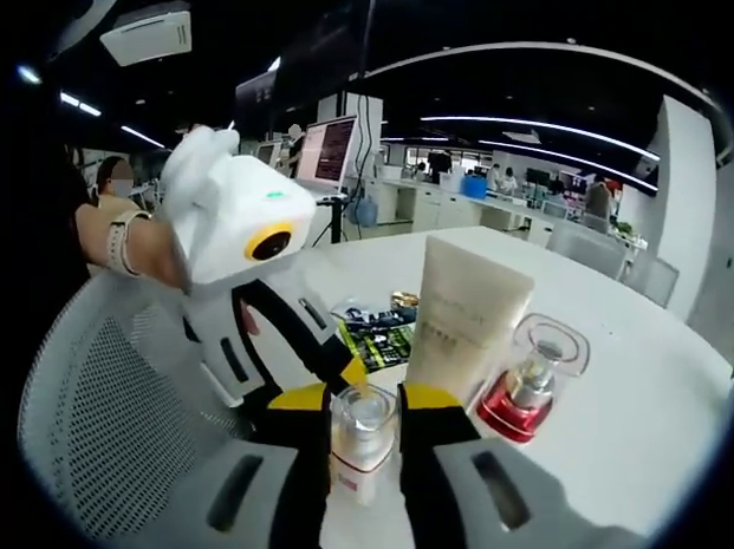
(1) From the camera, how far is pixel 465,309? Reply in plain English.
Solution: From the lens, pixel 465,309 is about 4.2in away.
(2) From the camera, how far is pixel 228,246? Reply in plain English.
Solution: From the lens, pixel 228,246 is about 3.8in away.
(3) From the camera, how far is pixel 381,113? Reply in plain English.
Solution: From the lens, pixel 381,113 is about 167.4in away.
